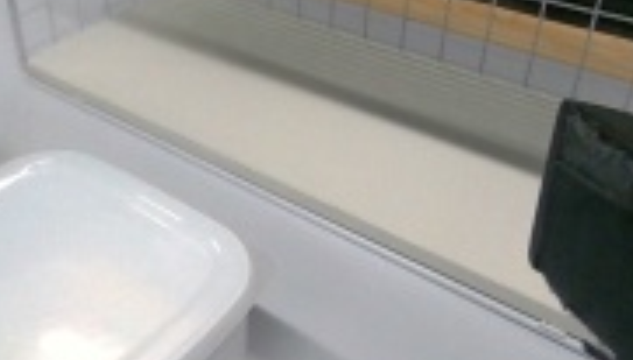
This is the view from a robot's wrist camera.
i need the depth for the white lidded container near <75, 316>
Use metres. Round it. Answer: 0.24
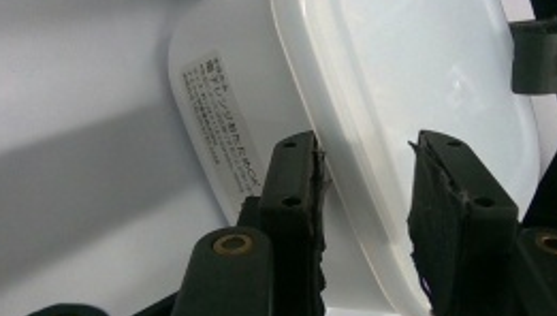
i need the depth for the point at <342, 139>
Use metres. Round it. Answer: 0.09
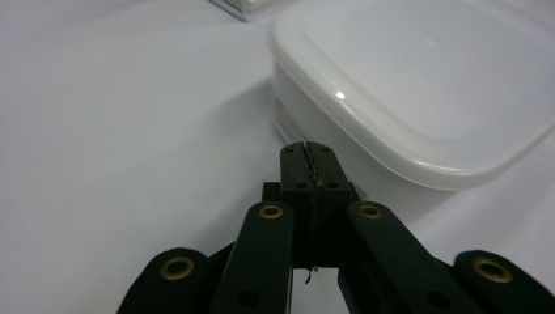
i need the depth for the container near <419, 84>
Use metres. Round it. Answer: 0.09
